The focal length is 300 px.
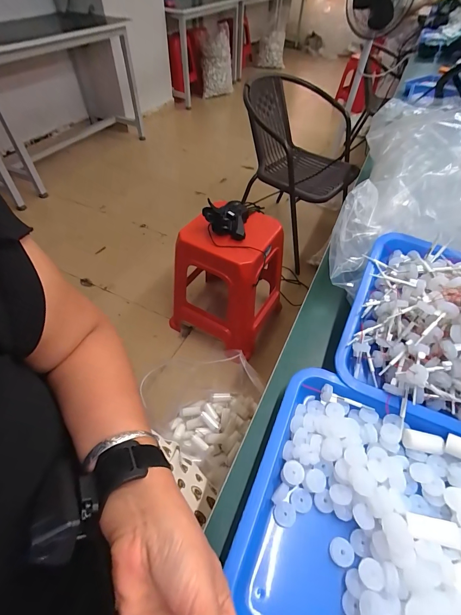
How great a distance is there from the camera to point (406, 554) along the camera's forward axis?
0.845ft

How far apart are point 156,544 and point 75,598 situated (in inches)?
7.74

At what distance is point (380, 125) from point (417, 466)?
79.8cm

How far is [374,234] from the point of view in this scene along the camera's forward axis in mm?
481

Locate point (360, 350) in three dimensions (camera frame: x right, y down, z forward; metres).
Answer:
(0.164, 0.054, 0.381)

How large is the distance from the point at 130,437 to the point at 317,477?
0.193 metres

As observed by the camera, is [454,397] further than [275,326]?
No

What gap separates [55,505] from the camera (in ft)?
0.716

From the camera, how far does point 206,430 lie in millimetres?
651

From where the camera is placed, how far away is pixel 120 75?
7.252 feet

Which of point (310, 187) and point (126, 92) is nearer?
point (310, 187)

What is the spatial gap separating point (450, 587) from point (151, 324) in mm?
1238

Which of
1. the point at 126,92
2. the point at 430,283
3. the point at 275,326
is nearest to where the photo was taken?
the point at 430,283

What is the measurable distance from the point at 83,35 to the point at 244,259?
2106 millimetres

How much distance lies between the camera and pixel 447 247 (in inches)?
17.35

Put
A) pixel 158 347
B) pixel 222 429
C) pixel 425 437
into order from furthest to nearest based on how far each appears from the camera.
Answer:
pixel 158 347
pixel 222 429
pixel 425 437

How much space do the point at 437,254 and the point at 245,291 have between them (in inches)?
25.33

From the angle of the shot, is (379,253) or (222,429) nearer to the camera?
(379,253)

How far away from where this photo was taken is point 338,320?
0.465 meters

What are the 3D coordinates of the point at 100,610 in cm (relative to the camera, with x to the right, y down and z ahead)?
(-14.4, 33.5, 33.5)

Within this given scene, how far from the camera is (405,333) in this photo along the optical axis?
36.5cm

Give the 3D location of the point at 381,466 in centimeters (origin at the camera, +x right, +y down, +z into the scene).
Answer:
(15.7, 16.4, 31.3)

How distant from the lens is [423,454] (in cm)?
32.7
